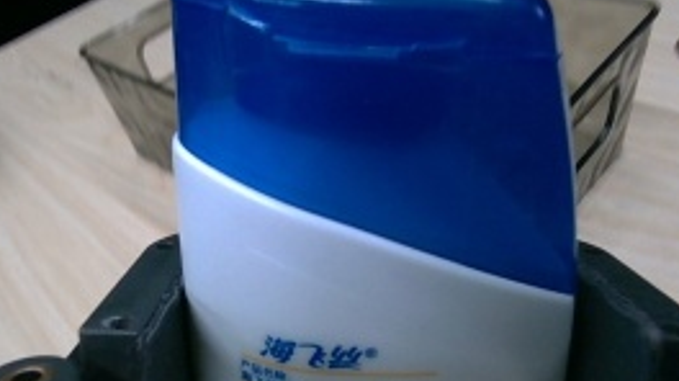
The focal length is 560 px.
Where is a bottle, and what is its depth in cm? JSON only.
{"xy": [374, 163], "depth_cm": 6.7}
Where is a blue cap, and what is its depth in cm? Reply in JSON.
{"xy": [371, 93], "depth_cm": 6.4}
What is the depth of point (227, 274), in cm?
7.4
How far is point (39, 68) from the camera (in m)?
0.51
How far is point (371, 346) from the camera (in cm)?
7.1
